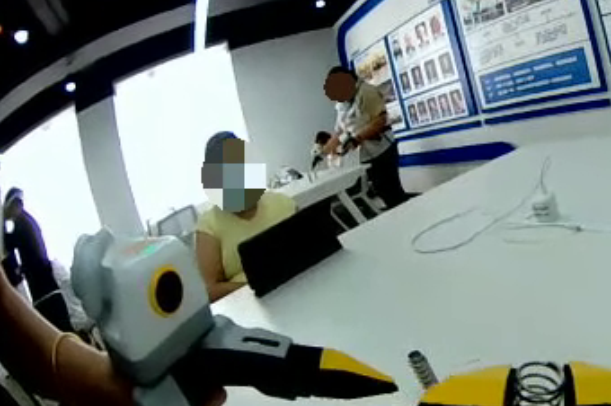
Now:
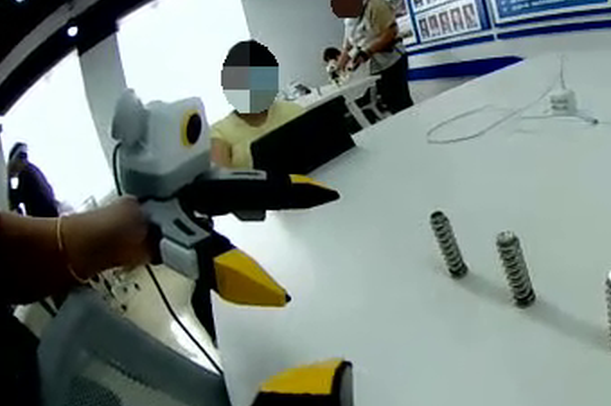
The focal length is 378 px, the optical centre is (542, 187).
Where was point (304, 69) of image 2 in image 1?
[296, 151]
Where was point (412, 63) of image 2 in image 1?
[402, 150]
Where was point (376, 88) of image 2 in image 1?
[367, 176]
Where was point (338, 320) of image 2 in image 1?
out of view
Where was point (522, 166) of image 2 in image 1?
[505, 283]
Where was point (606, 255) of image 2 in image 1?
hidden
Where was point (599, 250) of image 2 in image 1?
hidden
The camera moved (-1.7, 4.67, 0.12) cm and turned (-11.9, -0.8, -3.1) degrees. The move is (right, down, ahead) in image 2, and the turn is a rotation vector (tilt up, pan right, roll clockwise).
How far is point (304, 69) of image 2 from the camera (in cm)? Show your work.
Same point in image 1: (296, 151)
Lens distortion: too large to triangulate
Estimated depth ≈ 380.3 cm
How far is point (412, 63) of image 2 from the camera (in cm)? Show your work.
Same point in image 1: (402, 150)
Lens distortion: too large to triangulate
Estimated depth ≈ 400.1 cm
